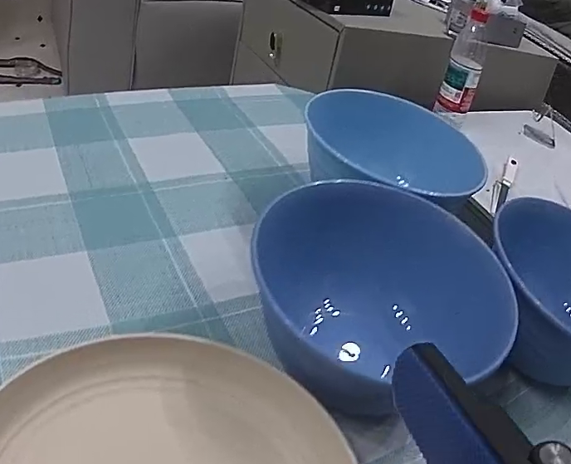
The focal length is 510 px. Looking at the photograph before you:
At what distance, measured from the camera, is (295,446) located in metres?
0.27

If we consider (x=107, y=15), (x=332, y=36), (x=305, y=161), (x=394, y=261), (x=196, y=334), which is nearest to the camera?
(x=196, y=334)

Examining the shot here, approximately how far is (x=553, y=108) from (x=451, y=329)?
157.7 cm

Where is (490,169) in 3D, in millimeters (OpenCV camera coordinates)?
(357, -100, 826)

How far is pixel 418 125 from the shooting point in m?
0.49

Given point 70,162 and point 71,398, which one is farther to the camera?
point 70,162

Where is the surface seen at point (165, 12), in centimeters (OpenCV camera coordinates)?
(-30.4, -58.6, 124.3)

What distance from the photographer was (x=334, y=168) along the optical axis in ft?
1.26

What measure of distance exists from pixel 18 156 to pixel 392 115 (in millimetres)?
367

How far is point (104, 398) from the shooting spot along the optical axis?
26.1 centimetres

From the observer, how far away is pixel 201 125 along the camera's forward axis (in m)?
0.54

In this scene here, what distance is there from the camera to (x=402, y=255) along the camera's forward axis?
1.181 ft

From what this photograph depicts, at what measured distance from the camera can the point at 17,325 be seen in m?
0.29

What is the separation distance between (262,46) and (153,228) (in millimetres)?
820

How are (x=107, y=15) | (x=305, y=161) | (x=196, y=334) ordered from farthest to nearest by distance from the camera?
1. (x=107, y=15)
2. (x=305, y=161)
3. (x=196, y=334)

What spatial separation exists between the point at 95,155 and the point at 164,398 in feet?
0.90

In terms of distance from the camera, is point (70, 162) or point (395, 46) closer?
point (70, 162)

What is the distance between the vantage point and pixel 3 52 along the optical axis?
156.4 centimetres

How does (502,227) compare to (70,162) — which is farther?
(70,162)

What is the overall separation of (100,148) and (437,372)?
1.432ft

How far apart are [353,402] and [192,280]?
160 mm

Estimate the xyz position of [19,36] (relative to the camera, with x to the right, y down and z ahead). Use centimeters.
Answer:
(-103.3, -78.3, 171.2)

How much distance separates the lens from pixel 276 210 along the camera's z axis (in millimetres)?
312
